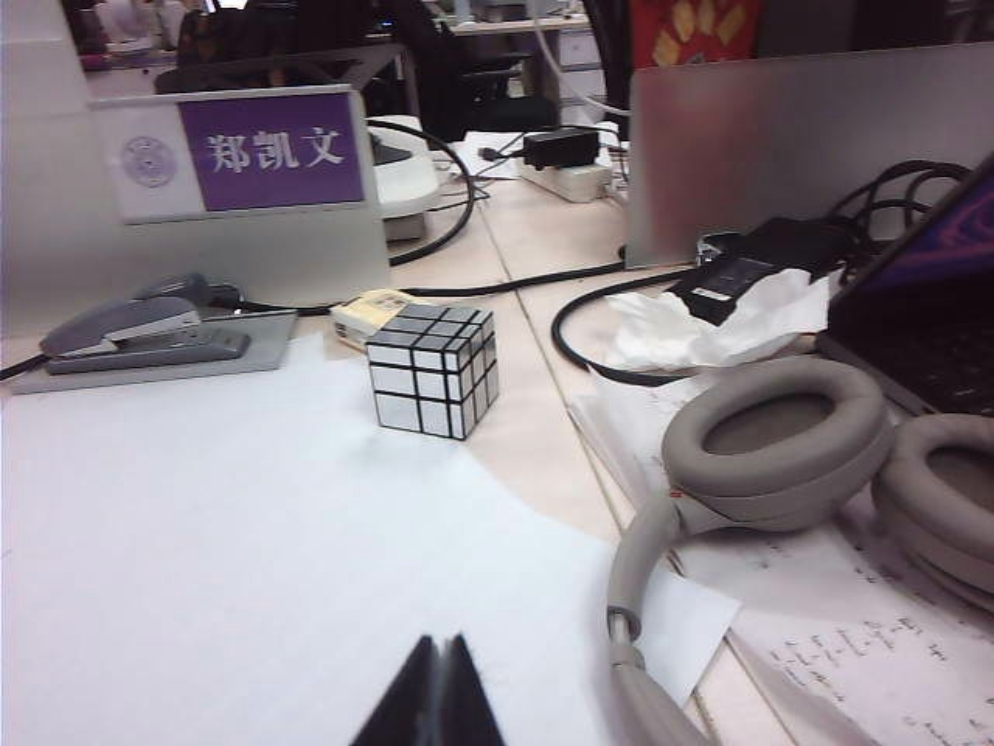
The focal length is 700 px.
Need depth of the mirrored cube at column 432, row 356 from the camera.
38.4 centimetres.
narrower than 15 centimetres, the mirrored cube at column 432, row 356?
Yes.
